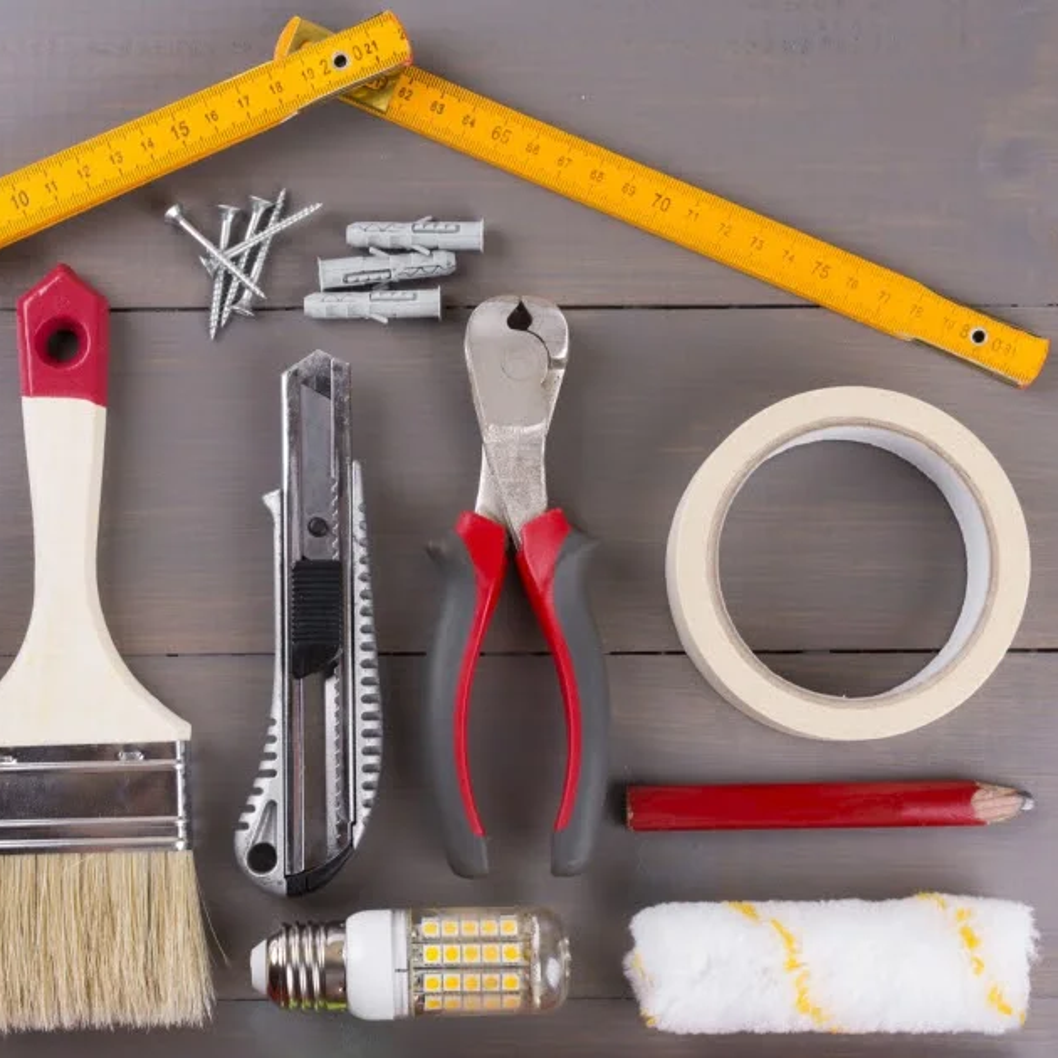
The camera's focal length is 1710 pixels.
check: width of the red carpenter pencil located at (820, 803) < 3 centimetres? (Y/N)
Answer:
Y.
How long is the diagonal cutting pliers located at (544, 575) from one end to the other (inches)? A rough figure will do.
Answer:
close to 7 inches
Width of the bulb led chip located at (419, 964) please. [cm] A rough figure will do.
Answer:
Probably around 3 centimetres.
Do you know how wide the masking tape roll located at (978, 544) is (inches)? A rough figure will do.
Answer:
4 inches, roughly.
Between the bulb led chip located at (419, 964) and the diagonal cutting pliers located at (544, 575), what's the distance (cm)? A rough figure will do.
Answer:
Close to 12 centimetres.
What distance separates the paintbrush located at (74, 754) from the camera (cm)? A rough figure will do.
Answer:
50 centimetres from the camera.
